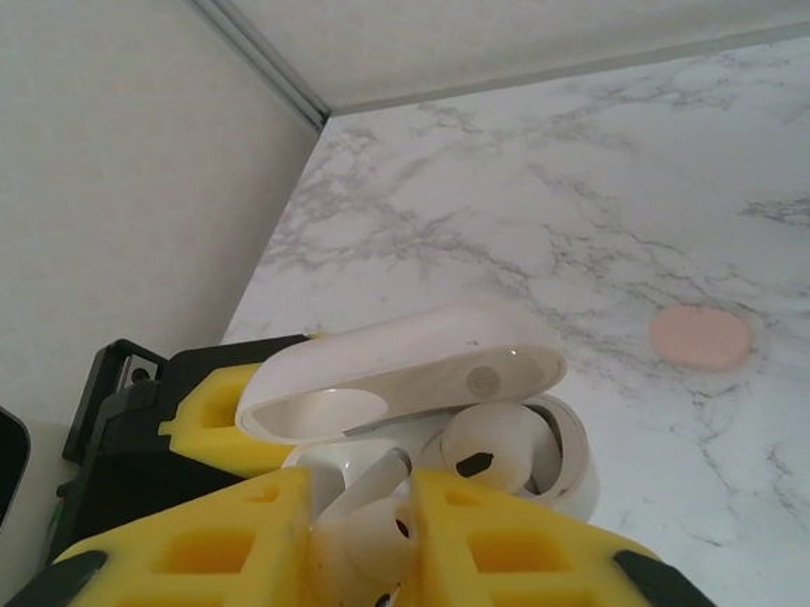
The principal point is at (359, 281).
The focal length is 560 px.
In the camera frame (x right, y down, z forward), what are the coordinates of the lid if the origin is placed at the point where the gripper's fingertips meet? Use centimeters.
[1.7, -2.5, -0.7]
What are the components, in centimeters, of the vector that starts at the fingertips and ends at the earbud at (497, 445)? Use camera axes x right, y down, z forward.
[2.2, -0.9, -0.3]
